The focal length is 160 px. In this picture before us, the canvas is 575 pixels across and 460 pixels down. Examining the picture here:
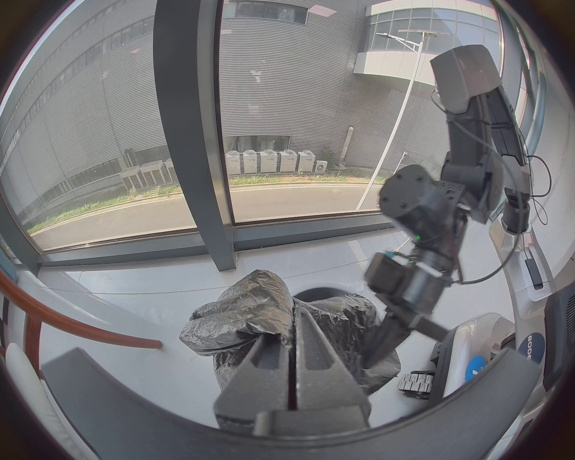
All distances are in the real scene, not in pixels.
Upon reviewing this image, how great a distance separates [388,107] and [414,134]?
0.207 m

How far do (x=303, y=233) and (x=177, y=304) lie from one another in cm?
48.5

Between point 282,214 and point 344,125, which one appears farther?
point 282,214

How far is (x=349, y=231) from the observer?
64.2 cm

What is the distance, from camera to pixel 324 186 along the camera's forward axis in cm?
54.9

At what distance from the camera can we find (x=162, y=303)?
0.373 meters

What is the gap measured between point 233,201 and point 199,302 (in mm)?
337

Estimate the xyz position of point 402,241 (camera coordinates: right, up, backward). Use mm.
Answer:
(596, -58, -691)

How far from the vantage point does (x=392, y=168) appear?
1.861ft

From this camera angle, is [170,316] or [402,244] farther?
[402,244]

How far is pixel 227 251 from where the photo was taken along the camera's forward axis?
42.0cm

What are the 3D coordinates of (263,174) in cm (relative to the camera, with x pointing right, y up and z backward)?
(-7.1, 16.8, -44.9)

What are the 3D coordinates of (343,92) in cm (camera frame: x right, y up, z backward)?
(15.0, 37.1, -31.9)

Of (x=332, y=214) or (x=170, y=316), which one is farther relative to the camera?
(x=332, y=214)

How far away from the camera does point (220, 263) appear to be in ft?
1.464

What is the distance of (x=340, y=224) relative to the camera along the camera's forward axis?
2.062 ft

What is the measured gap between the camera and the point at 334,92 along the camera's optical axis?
316mm

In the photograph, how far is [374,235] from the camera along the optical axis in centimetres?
68.9

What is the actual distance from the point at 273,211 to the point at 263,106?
0.347 m

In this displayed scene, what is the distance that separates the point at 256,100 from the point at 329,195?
1.349 feet

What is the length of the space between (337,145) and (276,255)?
0.427 metres
